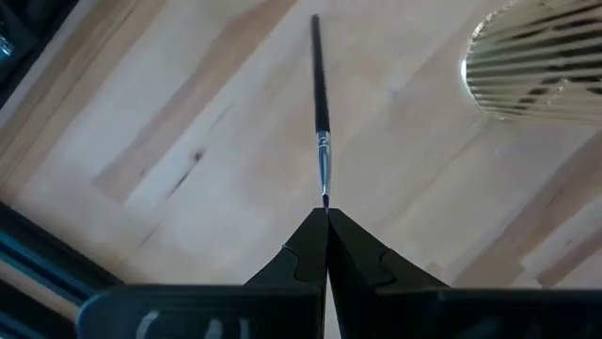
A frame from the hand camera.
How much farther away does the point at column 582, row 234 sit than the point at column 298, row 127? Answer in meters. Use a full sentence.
The front-to-back separation from the point at column 298, row 127 back to the point at column 582, row 234 is 0.038 meters.
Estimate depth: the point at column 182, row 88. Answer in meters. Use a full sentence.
The point at column 182, row 88 is at a depth of 0.201 meters.
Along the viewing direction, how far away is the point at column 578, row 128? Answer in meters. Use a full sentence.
The point at column 578, row 128 appears at a camera distance of 0.227 meters.
